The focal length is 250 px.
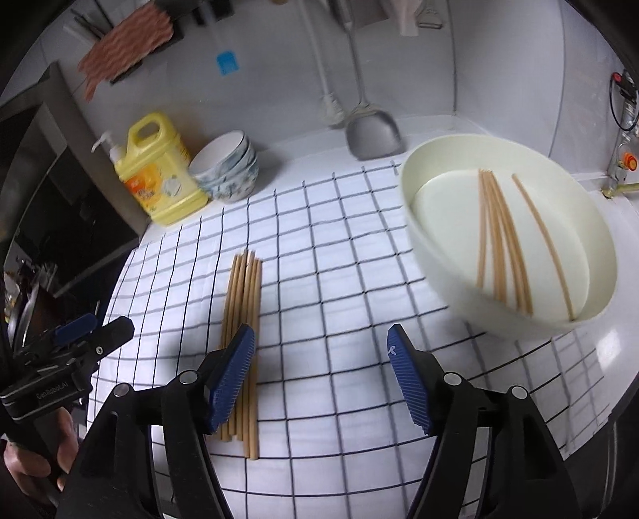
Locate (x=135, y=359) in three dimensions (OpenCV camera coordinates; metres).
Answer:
(-0.270, 0.127, 0.267)

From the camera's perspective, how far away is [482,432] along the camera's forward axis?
14.3cm

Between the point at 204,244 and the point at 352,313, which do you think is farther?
the point at 204,244

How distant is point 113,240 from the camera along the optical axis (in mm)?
426

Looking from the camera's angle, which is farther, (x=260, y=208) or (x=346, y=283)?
(x=260, y=208)

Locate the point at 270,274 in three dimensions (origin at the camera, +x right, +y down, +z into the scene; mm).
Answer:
(-60, 2, 297)

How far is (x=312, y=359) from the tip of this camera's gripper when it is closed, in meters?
0.11

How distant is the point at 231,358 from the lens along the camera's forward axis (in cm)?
8.7

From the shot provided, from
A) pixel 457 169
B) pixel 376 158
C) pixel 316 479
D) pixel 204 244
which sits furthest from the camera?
pixel 376 158

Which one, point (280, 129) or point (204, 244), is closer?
point (204, 244)

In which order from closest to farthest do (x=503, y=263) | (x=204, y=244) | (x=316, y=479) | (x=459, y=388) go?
1. (x=459, y=388)
2. (x=316, y=479)
3. (x=503, y=263)
4. (x=204, y=244)

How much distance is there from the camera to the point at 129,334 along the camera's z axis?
132 mm

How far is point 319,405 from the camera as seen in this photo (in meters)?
0.20

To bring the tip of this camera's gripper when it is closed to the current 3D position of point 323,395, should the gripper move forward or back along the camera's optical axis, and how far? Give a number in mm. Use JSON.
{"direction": "forward", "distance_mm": 74}

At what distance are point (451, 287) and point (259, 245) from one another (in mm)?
248

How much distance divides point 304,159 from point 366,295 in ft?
1.04

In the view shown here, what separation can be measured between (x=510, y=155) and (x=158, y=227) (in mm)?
672

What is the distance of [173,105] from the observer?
1.028 ft

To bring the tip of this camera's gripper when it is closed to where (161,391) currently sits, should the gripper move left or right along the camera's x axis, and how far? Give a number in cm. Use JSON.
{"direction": "left", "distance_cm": 5.9}

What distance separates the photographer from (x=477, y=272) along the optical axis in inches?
8.28

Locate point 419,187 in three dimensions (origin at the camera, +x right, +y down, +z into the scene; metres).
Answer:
(0.129, -0.110, 0.289)

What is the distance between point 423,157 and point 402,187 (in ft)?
0.29

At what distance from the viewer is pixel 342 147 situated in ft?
1.44

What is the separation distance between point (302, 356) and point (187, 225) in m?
0.32

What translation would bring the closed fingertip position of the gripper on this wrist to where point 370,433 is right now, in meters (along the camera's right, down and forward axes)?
(0.041, 0.100, 0.044)

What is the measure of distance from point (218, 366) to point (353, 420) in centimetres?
15.4

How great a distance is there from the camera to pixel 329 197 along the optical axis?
1.131 ft
